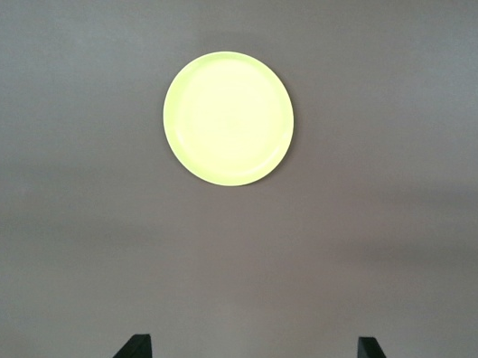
(1) Estimate depth: the yellow plate. I need it in centimetres. Answer in JSON.
Solution: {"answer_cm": 50.4}
(2) the yellow plate, width
I need it in centimetres. Answer in JSON.
Solution: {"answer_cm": 18.5}
